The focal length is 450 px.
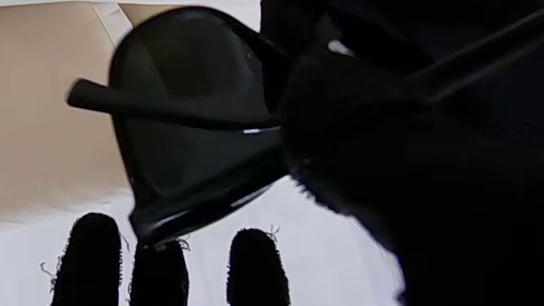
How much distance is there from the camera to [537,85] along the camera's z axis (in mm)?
149

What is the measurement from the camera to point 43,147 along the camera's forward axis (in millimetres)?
397

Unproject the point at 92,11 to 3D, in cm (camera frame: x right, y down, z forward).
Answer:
(-19.0, -15.2, 45.1)

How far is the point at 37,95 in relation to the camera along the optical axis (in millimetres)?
400

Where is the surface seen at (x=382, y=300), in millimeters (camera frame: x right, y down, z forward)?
(157, 219, 713)

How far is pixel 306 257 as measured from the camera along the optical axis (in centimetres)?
61.7

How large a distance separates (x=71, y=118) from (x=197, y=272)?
0.724 ft

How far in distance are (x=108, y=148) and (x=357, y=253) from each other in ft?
1.331

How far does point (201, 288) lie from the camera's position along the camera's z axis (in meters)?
0.502

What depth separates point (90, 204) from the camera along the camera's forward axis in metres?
0.422

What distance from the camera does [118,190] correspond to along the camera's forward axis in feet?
1.458

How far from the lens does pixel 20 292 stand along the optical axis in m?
0.380

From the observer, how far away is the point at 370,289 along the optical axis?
0.698m

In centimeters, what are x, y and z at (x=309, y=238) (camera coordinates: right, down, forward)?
(4.6, 11.4, 62.5)

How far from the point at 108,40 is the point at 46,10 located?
0.069 m
